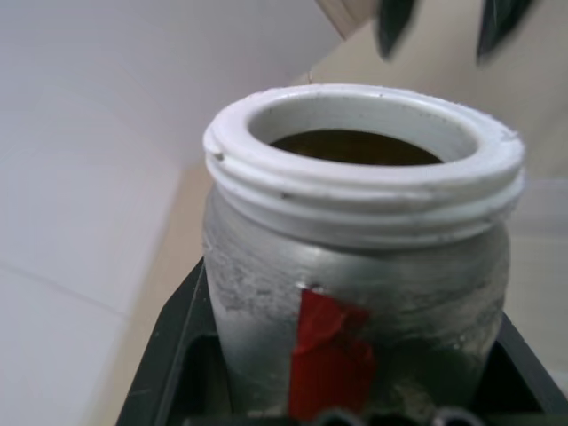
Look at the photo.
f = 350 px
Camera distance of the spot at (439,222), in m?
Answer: roughly 0.055 m
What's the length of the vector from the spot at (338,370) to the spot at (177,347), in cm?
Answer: roughly 2.7 cm
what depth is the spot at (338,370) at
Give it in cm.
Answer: roughly 5.8 cm
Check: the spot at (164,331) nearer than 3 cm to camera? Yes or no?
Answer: no
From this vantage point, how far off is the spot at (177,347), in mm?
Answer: roughly 58 mm
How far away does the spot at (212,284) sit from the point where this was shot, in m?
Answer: roughly 0.060 m
